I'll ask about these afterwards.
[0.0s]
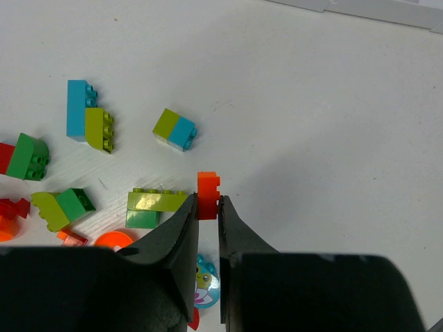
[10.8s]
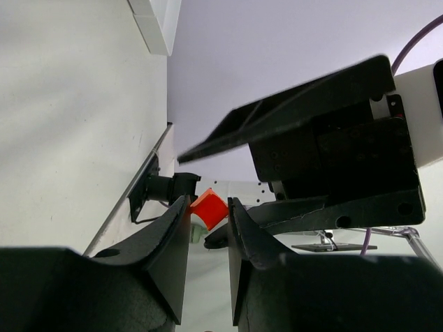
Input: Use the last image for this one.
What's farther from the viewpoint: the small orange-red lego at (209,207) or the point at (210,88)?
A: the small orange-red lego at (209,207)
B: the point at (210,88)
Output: B: the point at (210,88)
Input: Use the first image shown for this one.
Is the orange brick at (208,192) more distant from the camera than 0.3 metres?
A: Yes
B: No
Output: B: No
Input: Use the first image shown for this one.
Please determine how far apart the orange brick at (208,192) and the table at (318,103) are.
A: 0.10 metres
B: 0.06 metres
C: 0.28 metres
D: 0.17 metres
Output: C: 0.28 metres
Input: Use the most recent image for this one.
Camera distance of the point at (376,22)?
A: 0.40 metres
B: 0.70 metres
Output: B: 0.70 metres
